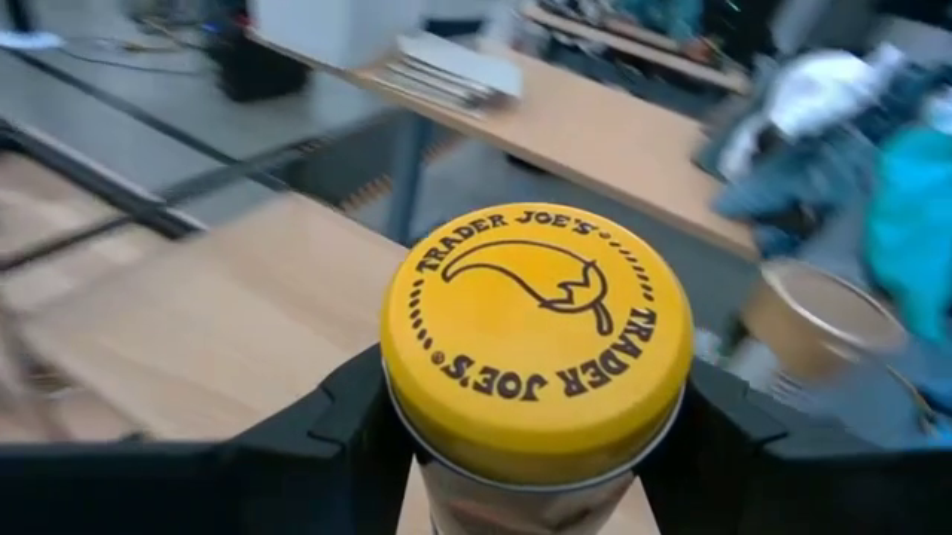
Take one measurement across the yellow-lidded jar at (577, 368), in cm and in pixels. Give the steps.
Physical size ≈ 4.5 cm
Endpoints: (384, 368), (689, 368)
Size in the image = 689 - 384 = 305 px
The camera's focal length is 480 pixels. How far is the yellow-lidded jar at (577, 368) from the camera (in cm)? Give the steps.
Distance = focal length · physical size / size in the image = 480 · 4.5 / 305 = 7.1 cm
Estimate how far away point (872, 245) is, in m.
0.809
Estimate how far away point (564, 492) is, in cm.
7.0
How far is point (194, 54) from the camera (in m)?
2.954
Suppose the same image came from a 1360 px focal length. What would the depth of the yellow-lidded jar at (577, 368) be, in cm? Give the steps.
Distance = focal length · physical size / size in the image = 1360 · 4.5 / 305 = 20.1 cm
